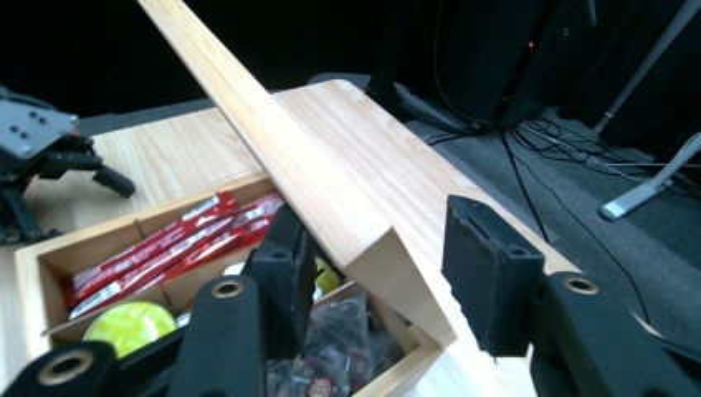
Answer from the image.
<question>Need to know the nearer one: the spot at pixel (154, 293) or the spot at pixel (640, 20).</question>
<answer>the spot at pixel (154, 293)</answer>
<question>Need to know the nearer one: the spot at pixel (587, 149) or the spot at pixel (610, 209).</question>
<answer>the spot at pixel (610, 209)</answer>
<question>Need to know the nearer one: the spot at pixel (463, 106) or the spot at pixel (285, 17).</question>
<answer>the spot at pixel (285, 17)</answer>
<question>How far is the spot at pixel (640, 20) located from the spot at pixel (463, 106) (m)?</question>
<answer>0.86 m</answer>
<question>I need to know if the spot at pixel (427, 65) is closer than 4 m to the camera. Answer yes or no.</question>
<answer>yes</answer>
